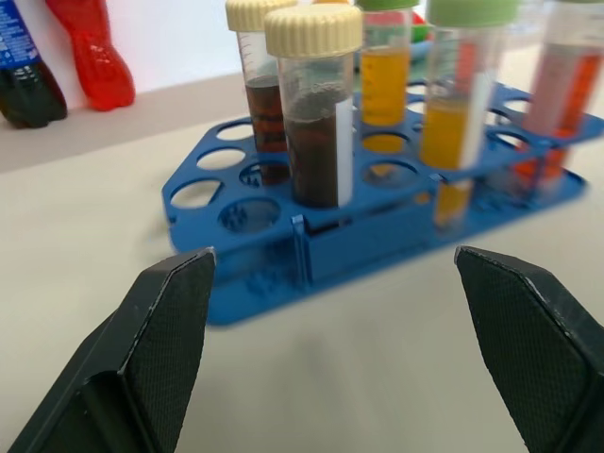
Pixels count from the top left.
Depth estimate for pixel 228,279, please.
A) 18.7 cm
B) 11.1 cm
A
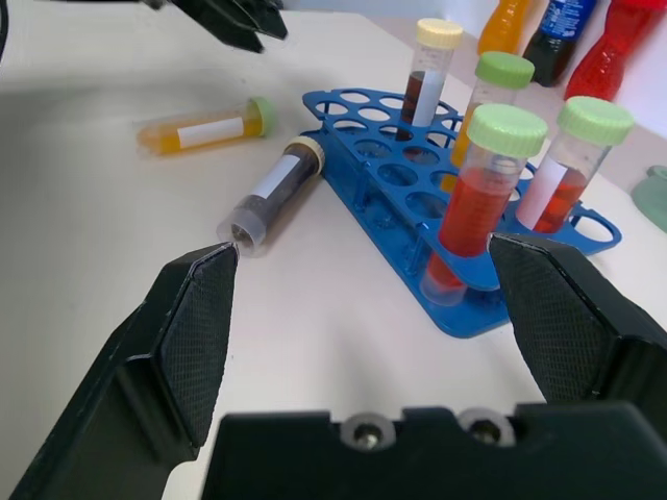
Depth estimate for pixel 207,409, please.
A) 7.7 cm
B) 13.3 cm
A
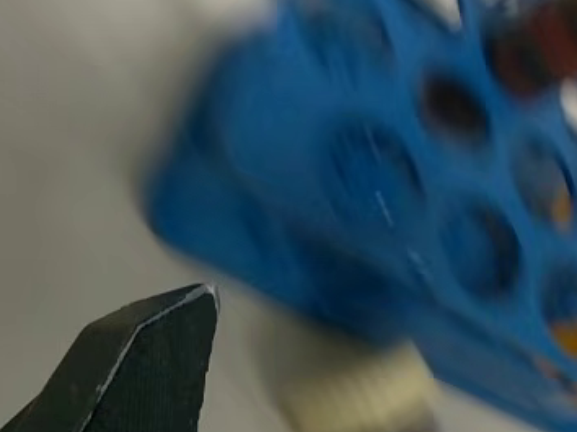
Depth estimate for pixel 520,216, please.
A) 16.7 cm
B) 9.1 cm
C) 30.8 cm
D) 56.7 cm
A
